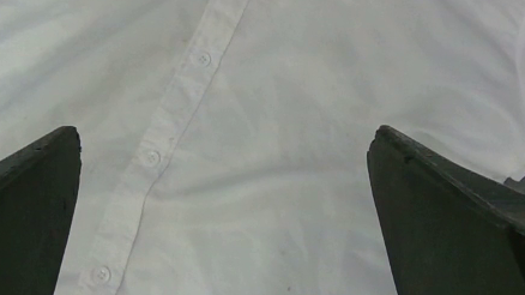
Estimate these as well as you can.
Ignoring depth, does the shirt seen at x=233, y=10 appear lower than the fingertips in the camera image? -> No
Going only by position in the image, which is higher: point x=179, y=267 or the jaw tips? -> The jaw tips
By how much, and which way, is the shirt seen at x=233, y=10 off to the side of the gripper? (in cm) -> Right by 0.5 cm
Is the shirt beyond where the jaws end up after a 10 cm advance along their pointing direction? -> Yes
